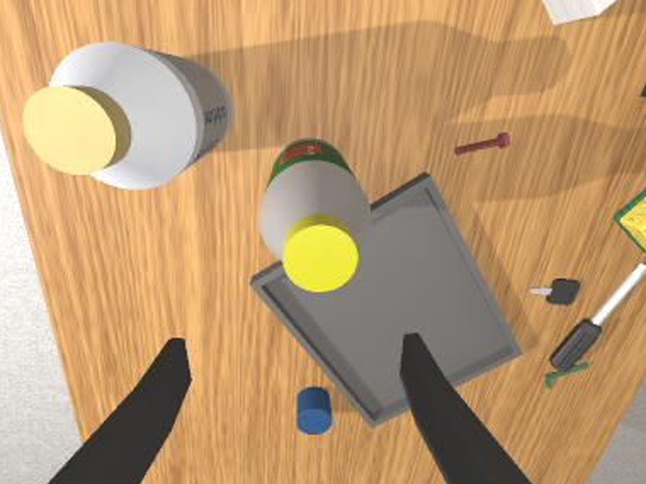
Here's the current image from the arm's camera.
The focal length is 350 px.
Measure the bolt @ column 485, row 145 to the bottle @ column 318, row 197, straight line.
16.7 cm

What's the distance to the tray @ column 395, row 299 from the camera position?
31.5 cm

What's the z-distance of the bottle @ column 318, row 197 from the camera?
15.5 cm

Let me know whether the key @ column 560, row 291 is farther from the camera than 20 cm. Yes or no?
yes

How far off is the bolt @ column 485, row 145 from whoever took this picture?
25.7 cm

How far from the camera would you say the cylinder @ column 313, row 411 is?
33.1 cm

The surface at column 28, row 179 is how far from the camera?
25.4 cm

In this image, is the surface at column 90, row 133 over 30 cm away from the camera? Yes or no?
no

